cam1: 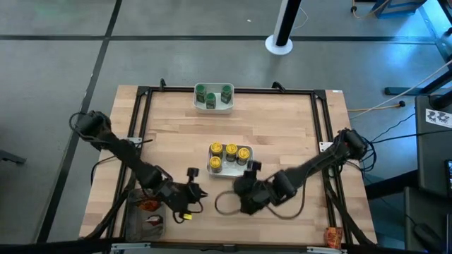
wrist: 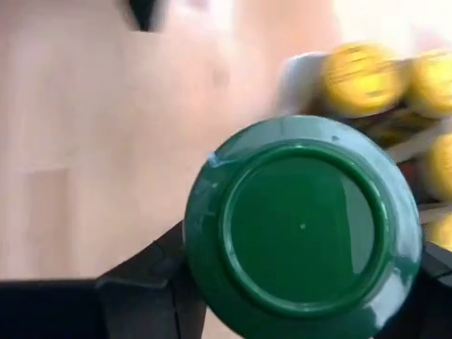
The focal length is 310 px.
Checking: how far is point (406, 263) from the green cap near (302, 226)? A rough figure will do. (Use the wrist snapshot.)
22 mm
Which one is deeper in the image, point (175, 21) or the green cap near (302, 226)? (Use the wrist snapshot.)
point (175, 21)
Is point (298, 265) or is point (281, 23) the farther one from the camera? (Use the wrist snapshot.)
point (281, 23)
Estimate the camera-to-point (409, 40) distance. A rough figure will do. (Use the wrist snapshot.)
350 mm
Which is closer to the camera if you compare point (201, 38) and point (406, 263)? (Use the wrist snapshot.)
point (406, 263)
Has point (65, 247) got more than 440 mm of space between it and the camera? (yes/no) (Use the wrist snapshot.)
no
